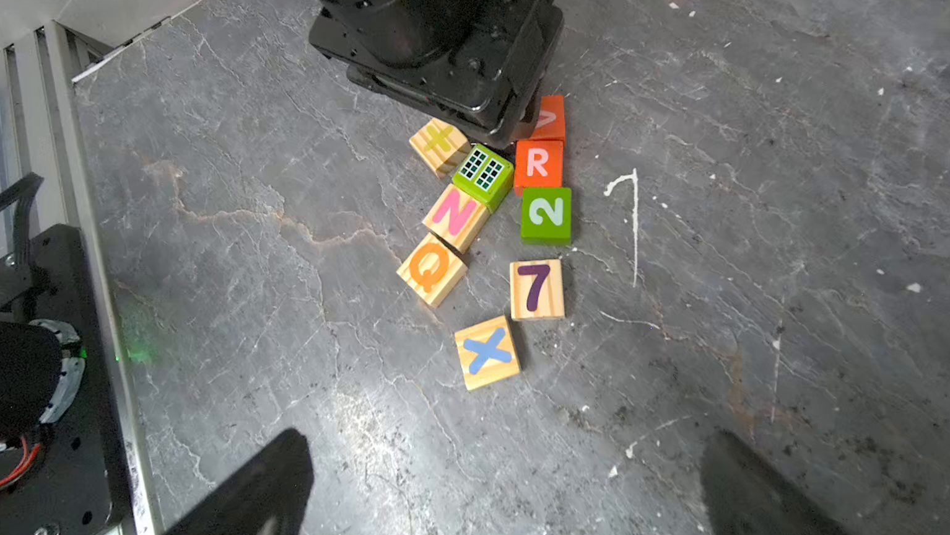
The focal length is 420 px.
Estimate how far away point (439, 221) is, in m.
0.253
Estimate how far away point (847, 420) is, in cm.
20.4
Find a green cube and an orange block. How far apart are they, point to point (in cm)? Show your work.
Green cube: pixel (544, 201), depth ≈ 24.7 cm
Orange block: pixel (540, 155), depth ≈ 25.8 cm
Difference across the image ≈ 2.7 cm
Depth difference = 25.8 − 24.7 = 1.1 cm
Straight-line distance = √(difference across the image² + depth difference²) = √(2.7² + 1.1²) = 2.9 cm
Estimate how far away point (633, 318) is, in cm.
23.3
